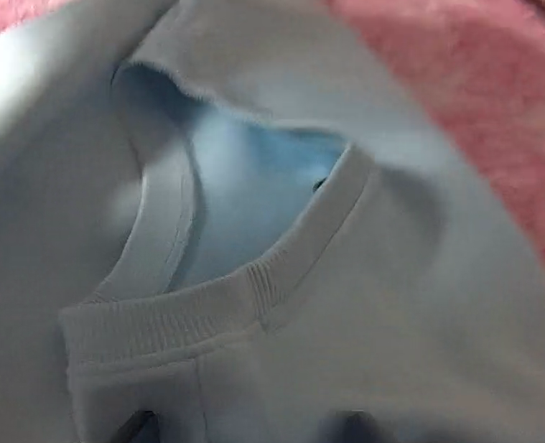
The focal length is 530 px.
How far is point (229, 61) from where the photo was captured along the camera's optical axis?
0.254m

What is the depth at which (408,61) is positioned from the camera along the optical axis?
0.386 meters

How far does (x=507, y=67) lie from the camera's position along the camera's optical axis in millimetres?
415

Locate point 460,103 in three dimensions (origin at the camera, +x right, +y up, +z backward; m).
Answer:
(0.135, 0.088, -0.367)

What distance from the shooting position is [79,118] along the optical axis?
0.226m

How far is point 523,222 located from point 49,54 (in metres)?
0.278

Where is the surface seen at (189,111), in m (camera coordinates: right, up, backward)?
(-0.038, 0.051, -0.243)

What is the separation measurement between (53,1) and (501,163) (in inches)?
13.29

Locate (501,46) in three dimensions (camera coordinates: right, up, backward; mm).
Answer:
(205, 162, -436)

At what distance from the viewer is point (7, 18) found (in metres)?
0.333

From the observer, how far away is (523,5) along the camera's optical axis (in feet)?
1.605

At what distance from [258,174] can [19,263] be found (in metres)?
0.104

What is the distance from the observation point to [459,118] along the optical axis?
356 mm

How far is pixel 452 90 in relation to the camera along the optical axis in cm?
37.6

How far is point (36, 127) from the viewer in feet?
0.696
